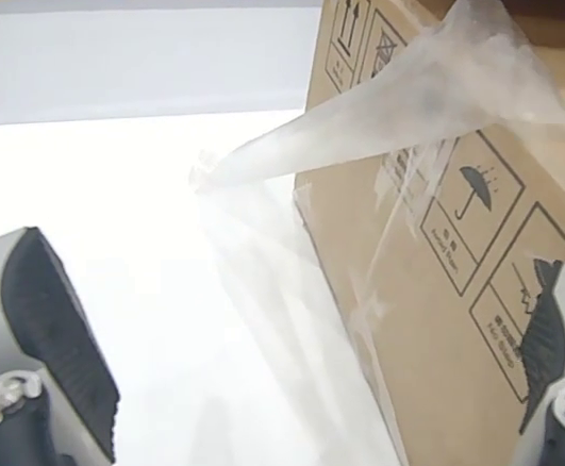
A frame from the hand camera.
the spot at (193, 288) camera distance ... 0.287 metres
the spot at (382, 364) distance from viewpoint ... 0.230 metres
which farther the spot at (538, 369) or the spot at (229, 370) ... the spot at (229, 370)
